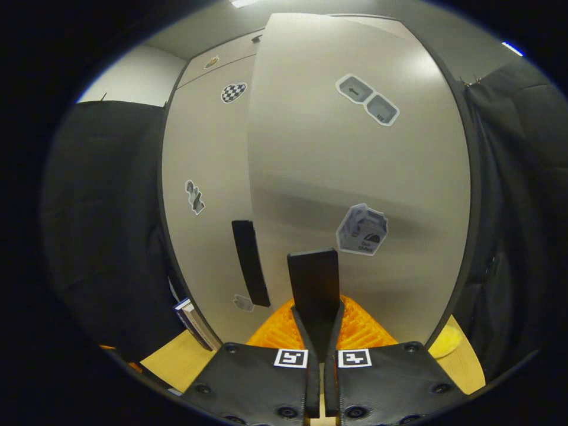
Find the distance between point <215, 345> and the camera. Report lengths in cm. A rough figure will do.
53 centimetres
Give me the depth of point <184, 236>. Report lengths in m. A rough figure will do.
0.34 metres
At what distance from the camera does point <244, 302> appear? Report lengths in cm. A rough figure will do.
31 centimetres
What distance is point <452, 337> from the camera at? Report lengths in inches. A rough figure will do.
11 inches
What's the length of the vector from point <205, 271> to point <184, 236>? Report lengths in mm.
86 millimetres
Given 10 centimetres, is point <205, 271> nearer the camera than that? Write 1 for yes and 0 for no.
0
